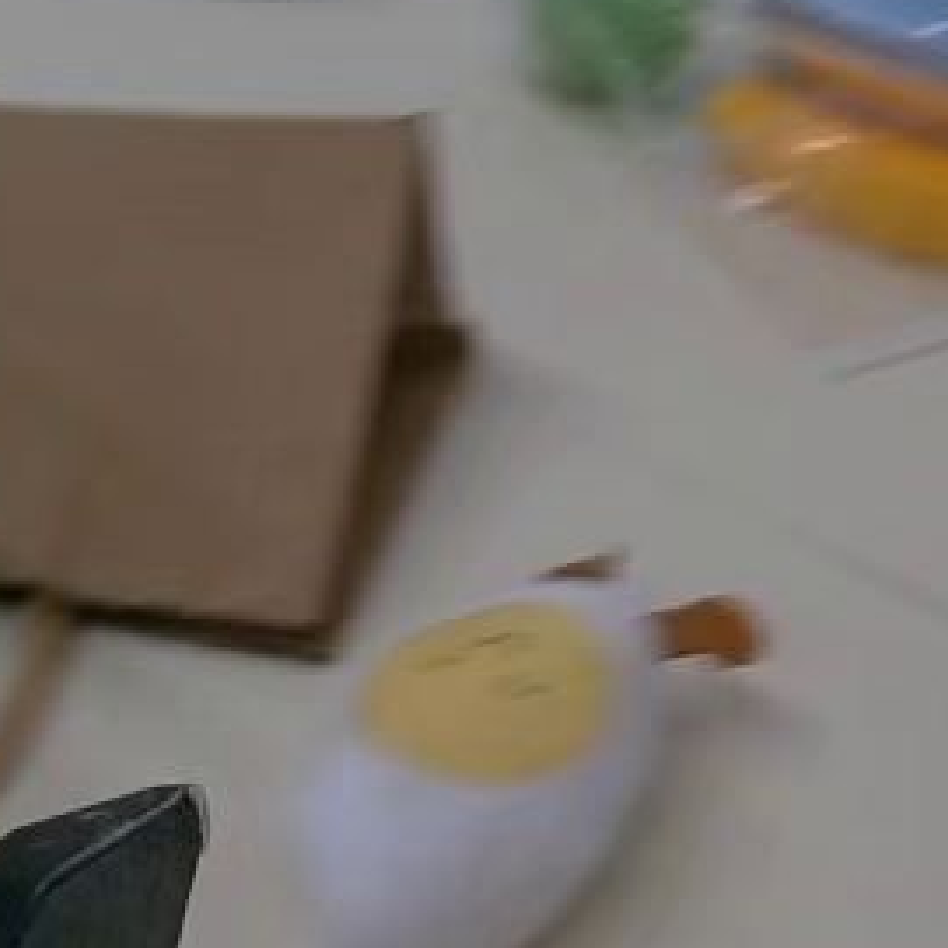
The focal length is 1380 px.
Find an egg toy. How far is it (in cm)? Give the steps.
Pixel: (484, 771)
Edges: (348, 704), (588, 879)
Span in the image = sqrt((588 - 348)^2 + (879 - 704)^2) = 297 px
True span ≈ 5.4 cm
Depth = focal length * true span / span in the image = 1380 * 5.4 / 297 = 25.1 cm
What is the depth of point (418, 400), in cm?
39.3
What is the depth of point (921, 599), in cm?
35.0
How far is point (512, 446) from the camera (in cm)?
38.2
